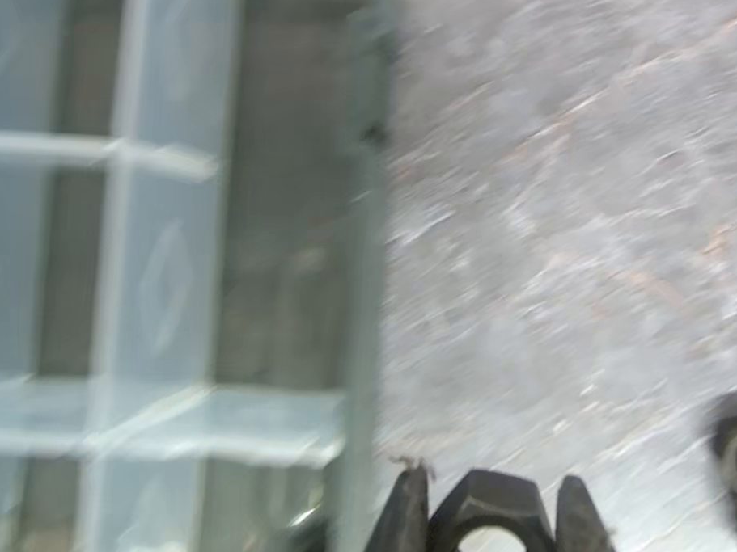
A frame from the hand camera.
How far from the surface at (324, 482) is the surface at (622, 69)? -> Looks like 17.6 cm.
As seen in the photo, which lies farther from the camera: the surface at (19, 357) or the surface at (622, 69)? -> The farther one is the surface at (19, 357).
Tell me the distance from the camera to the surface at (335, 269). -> I'd estimate 20.4 cm.
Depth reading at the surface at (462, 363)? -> Roughly 19.8 cm.
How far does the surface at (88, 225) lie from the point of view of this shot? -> 21.7 cm, roughly.
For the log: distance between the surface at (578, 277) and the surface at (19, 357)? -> They're about 19.3 cm apart.
